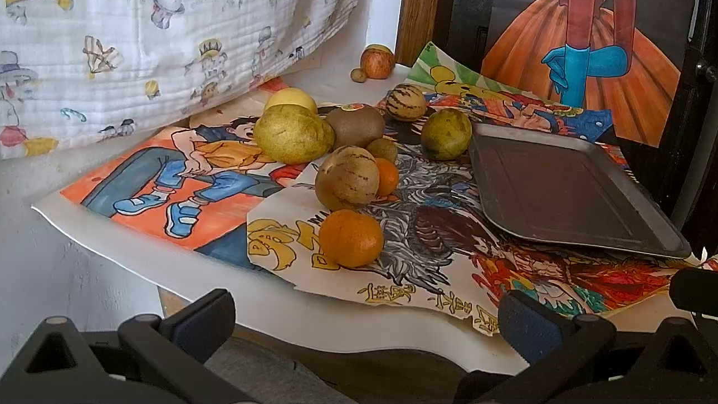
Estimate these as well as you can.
- closer to camera (the metal tray vs the orange fruit at 352,239): orange fruit
- the yellow fruit at 290,134 z distance from camera (inches): 13.4
- depth at the orange dress (inches): 36.1
